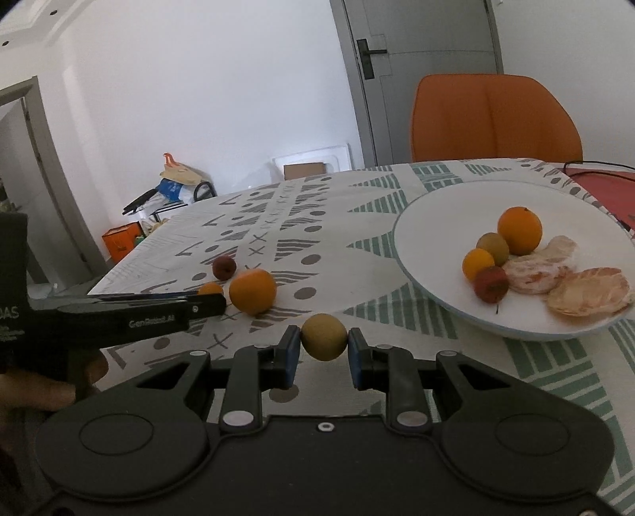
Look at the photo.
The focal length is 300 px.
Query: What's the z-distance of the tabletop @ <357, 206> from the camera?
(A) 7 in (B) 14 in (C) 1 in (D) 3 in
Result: B
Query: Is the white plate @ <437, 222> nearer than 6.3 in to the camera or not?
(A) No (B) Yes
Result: A
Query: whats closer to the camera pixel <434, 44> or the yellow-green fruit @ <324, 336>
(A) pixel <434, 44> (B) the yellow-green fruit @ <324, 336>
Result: B
